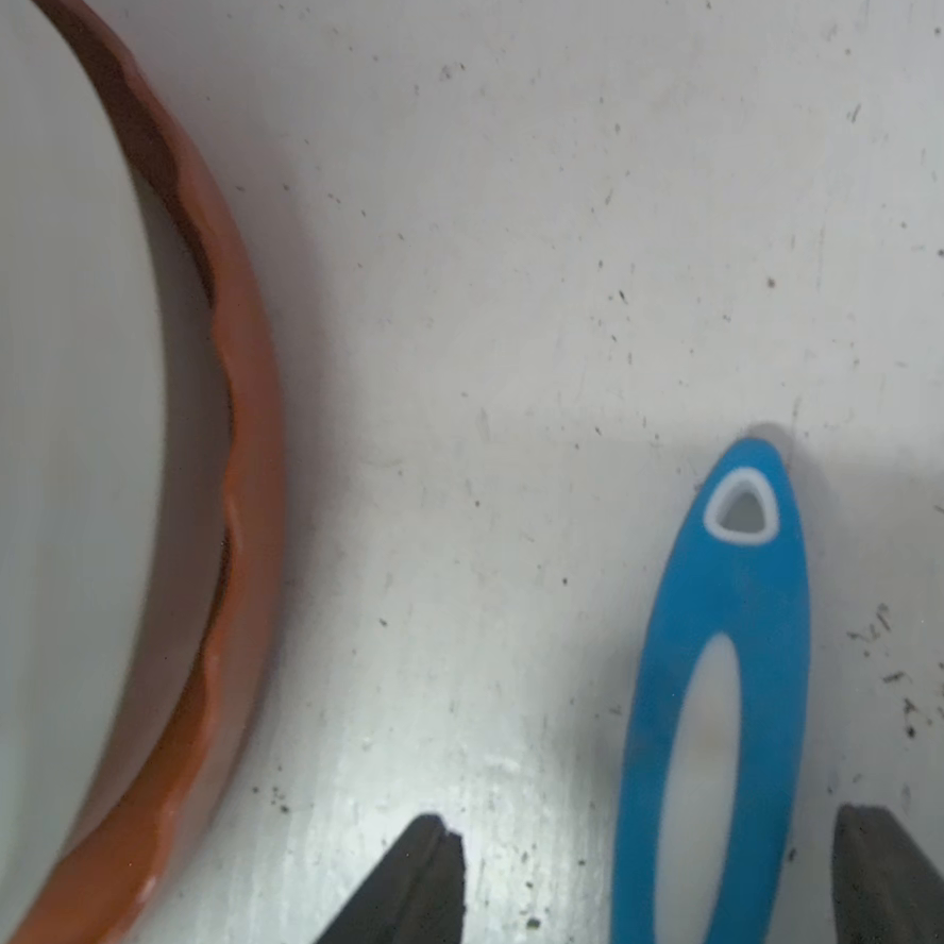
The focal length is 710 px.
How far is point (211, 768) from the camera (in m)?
0.12
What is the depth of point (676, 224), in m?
0.13
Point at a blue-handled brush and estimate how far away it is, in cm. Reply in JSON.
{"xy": [719, 706], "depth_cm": 11.2}
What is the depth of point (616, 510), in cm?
12.4
